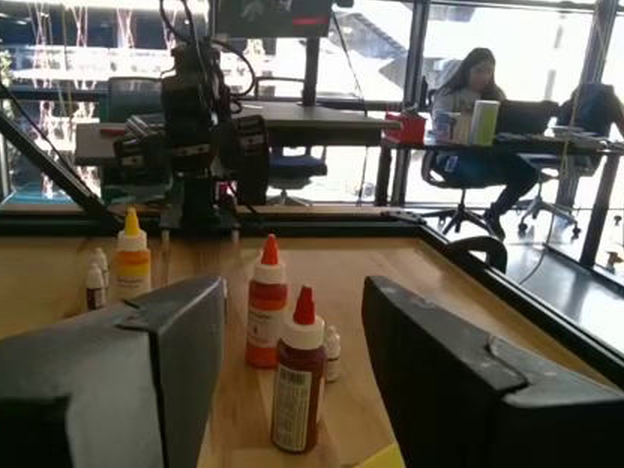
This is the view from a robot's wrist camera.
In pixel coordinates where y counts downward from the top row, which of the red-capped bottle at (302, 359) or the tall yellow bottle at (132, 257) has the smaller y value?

the tall yellow bottle

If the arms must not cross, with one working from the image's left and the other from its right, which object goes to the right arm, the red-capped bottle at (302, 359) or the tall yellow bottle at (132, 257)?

the red-capped bottle

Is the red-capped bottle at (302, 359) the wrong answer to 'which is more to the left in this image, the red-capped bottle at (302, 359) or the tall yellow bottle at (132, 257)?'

yes

